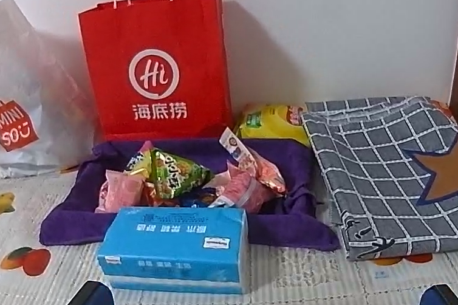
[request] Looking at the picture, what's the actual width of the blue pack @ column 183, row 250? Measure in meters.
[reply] 0.092 m.
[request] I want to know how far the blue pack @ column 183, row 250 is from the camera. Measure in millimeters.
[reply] 365 mm.
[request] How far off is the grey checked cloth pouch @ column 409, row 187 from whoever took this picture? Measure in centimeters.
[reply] 50.4 cm.
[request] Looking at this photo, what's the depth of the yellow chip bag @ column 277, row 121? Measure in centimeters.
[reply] 64.2 cm.
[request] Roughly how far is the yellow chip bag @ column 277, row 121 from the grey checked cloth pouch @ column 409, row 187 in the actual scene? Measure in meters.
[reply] 0.255 m.
